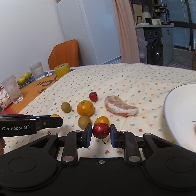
The peeled citrus segment seen at (x=120, y=106) is at a depth of 23.1 cm.
The straight-line distance between the peeled citrus segment seen at (x=120, y=106) and the small red fruit seen at (x=101, y=130) is 11.5 cm.
From the viewpoint of this photo, the small red fruit seen at (x=101, y=130) is 12.6 cm away.
Measured point to point, the spot at (x=182, y=91) and the spot at (x=132, y=48) are 108.9 cm apart.
